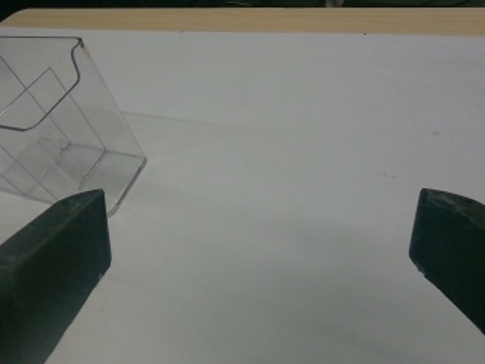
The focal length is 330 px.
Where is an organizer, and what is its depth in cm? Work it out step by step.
Location: (11, 87)
Opposite edges: (26, 37), (26, 196)
Size in pixels = 196 - 37 = 159 px
Physical size ~ 11.3 cm
Distance from the camera = focal length * physical size / size in pixels = 330 * 11.3 / 159 = 23.5 cm
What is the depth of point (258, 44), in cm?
33.1
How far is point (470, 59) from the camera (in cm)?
26.1
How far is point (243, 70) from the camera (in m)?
0.309
